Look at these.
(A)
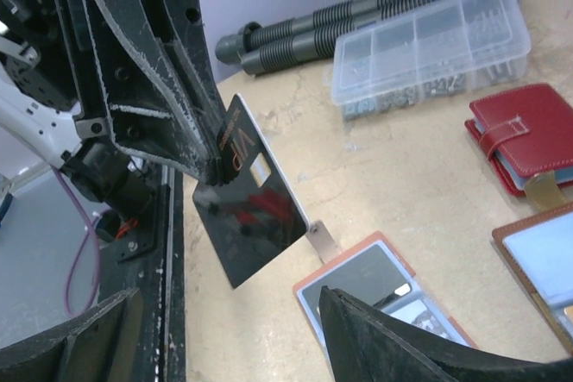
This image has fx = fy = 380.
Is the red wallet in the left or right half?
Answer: Right.
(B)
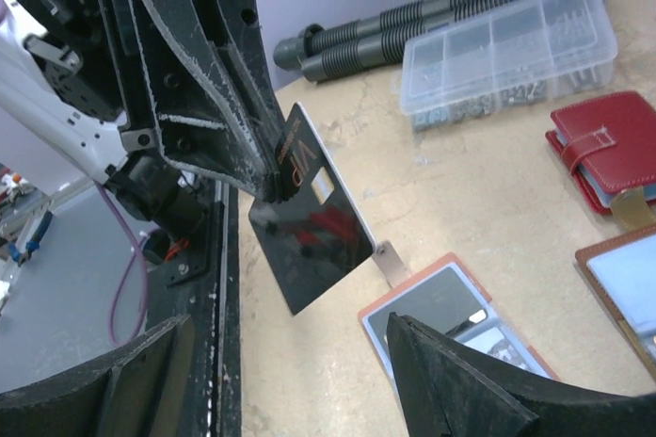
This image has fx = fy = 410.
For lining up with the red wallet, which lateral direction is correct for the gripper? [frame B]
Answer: Right.
